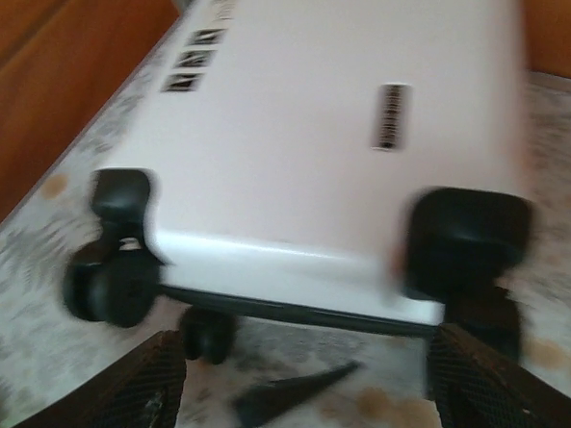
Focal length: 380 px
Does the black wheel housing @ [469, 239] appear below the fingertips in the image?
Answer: no
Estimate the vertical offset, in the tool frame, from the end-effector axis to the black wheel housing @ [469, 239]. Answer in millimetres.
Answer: 27mm down
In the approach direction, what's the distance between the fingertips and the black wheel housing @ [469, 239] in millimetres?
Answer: 100mm
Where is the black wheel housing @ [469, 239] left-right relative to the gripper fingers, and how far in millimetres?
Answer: 87mm right
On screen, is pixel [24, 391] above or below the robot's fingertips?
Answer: below
